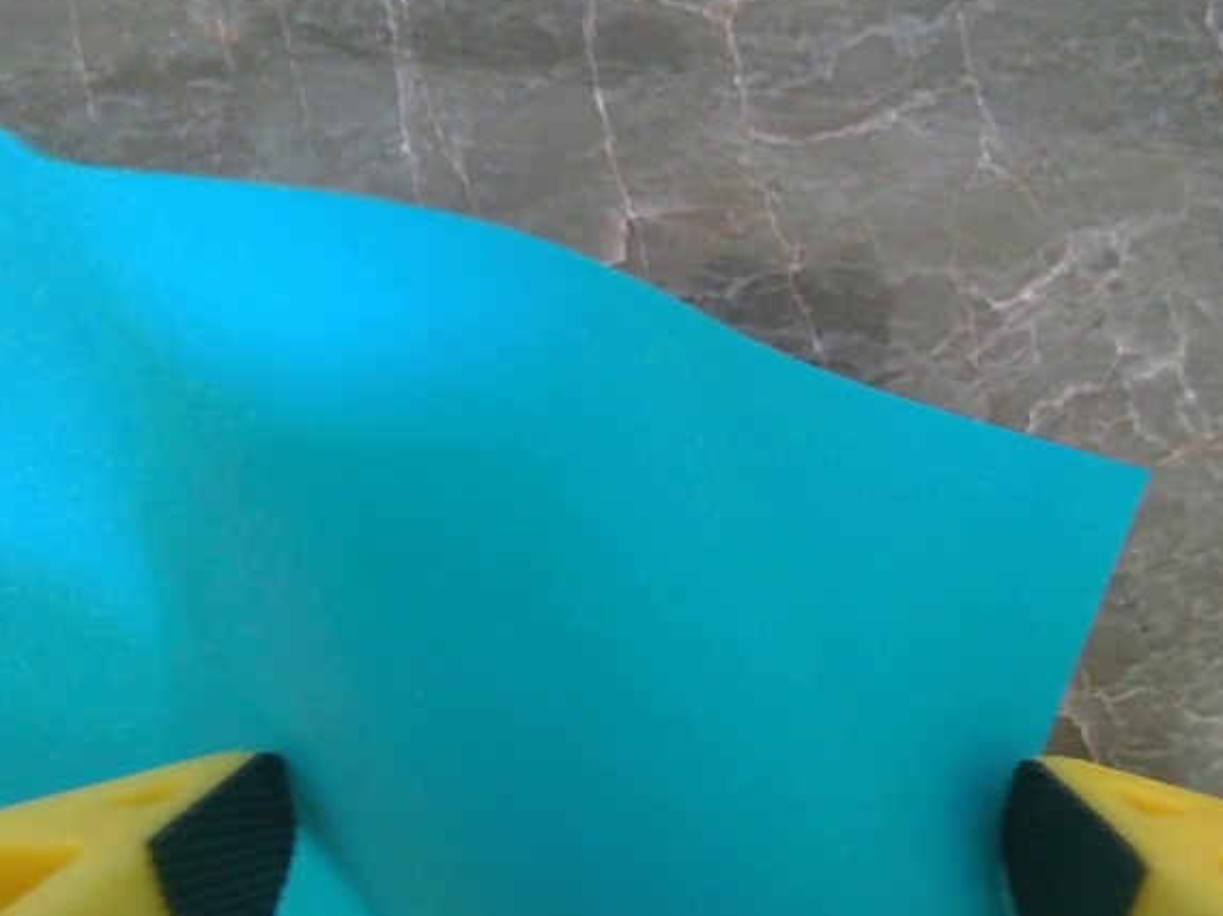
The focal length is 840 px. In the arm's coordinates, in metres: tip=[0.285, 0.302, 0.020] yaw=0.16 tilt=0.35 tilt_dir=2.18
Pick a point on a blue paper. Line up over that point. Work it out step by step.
Blue paper: pixel (650, 643)
Going straight down, the gripper lands at: (647, 789)
Gap right in the picture ≈ 0.001 m
Gap up in the picture ≈ 0.017 m
Picture right, in the arm's axes = (cos(yaw), sin(yaw)) = (cos(0.16), sin(0.16)) = (0.987, 0.159)
Picture up, in the arm's axes = (-sin(yaw), cos(yaw)) = (-0.159, 0.987)
Move = gap right × picture right + gap up × picture up = 0.001 × (0.987, 0.159) + 0.017 × (-0.159, 0.987) = (-0.002, 0.017) m
New position = tip + move = (0.285, 0.302) + (-0.002, 0.017) = (0.283, 0.319) m
Length of the move = √((-0.002)² + 0.017²) = 0.017 m
Lined up before moving (within 0.02 m)? 0.017 < 0.02, so yes
